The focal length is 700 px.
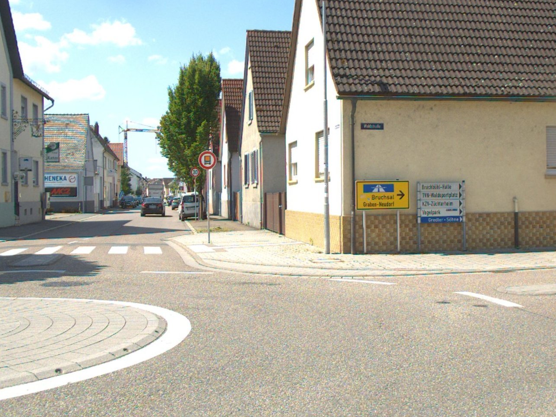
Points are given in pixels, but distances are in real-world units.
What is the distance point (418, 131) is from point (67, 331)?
12017 mm

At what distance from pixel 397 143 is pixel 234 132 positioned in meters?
27.7

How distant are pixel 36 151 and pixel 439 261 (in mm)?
35629

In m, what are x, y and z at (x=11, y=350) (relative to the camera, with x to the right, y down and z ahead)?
(-2.50, 1.27, 6.65)

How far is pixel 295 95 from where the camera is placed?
77.1 feet

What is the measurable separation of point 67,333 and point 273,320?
2358mm

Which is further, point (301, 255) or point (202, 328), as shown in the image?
point (301, 255)

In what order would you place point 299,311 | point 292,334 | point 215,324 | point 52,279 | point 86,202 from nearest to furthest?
point 292,334 < point 215,324 < point 299,311 < point 52,279 < point 86,202

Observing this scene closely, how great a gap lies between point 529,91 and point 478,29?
8.53ft

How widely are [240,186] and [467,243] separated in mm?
27072

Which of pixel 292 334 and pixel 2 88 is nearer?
pixel 292 334

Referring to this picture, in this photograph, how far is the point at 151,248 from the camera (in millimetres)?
21967

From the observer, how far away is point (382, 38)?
1874 cm

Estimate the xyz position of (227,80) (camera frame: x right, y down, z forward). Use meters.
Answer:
(-3.40, -8.20, 46.95)

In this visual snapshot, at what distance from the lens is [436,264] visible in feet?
49.4

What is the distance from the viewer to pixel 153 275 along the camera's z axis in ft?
45.1

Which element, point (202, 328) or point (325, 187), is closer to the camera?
point (202, 328)

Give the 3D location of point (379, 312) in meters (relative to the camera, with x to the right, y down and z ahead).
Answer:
(1.26, 1.24, 8.71)

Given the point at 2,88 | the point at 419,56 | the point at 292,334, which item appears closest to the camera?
the point at 292,334

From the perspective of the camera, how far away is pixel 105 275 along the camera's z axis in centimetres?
1380

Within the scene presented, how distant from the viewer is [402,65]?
18.1 meters

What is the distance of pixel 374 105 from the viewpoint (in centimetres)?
1745

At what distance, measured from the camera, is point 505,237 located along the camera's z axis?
713 inches
